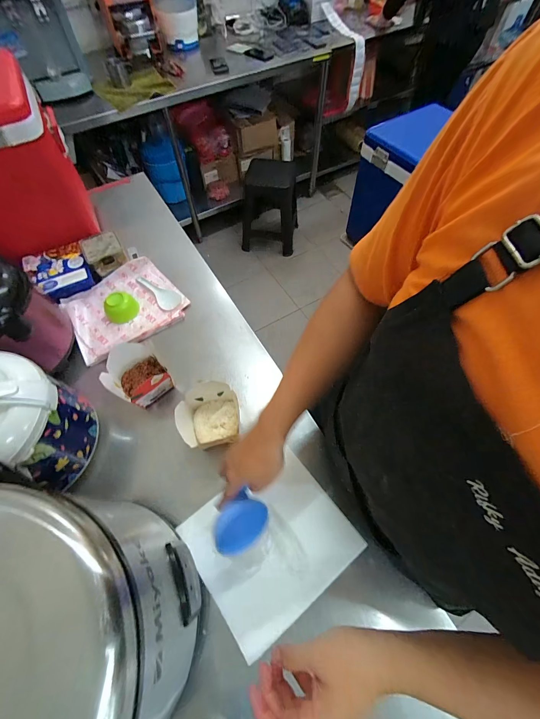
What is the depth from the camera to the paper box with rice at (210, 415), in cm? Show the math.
Edges: (206, 381), (206, 448)
Real span across the line of sight ≈ 15.0 cm
Span in the image = 448 − 381 = 67 px
Focal length ≈ 300 px
Depth = focal length × real span / span in the image = 300 × 15.0 / 67 = 67.2 cm
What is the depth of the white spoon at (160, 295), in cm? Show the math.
Edges: (136, 280), (182, 299)
Real span across the line of sight ≈ 14.4 cm
Span in the image = √((182 − 136)² + (299 − 280)²) = 50 px
Depth = focal length × real span / span in the image = 300 × 14.4 / 50 = 86.4 cm
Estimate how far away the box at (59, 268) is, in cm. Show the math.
Edges: (33, 283), (86, 261)
Real span across the line of sight ≈ 16.8 cm
Span in the image = √((86 − 33)² + (283 − 261)²) = 57 px
Depth = focal length × real span / span in the image = 300 × 16.8 / 57 = 88.4 cm
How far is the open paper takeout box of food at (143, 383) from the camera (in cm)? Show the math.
Edges: (116, 346), (151, 405)
Real span across the line of sight ≈ 16.0 cm
Span in the image = √((151 − 116)² + (405 − 346)²) = 69 px
Depth = focal length × real span / span in the image = 300 × 16.0 / 69 = 69.6 cm
